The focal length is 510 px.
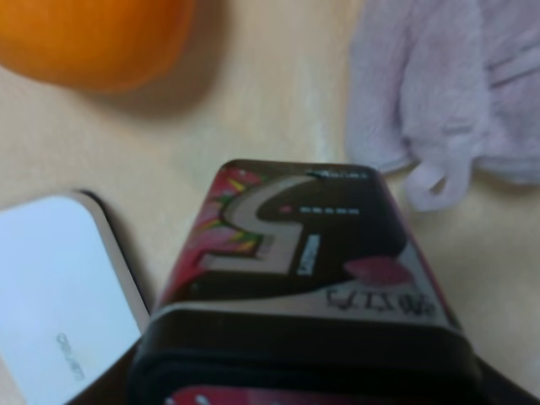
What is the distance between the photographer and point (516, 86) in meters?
0.151

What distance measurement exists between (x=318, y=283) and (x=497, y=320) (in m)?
0.213

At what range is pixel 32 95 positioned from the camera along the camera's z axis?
0.214 meters

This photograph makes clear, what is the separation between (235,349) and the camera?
0.066 meters

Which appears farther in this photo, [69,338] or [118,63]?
[69,338]

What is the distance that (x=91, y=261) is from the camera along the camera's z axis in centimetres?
20.9

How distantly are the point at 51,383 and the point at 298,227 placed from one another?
0.562 feet

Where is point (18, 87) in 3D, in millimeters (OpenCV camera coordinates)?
(-104, -48, 213)

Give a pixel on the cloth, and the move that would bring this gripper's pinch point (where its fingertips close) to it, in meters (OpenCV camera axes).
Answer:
(456,94), offset (0.052, -0.062, 0.032)

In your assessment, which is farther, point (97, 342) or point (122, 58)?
point (97, 342)

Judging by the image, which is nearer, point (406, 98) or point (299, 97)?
point (406, 98)

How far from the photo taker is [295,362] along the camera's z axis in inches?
2.52

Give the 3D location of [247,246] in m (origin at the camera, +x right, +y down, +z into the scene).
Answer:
(-0.004, 0.008, 0.091)

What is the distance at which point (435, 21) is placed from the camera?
0.152m

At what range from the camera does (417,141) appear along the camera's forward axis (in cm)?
16.8

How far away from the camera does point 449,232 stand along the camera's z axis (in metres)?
0.243

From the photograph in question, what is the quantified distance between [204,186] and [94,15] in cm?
9.8

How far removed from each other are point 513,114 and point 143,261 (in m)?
0.165
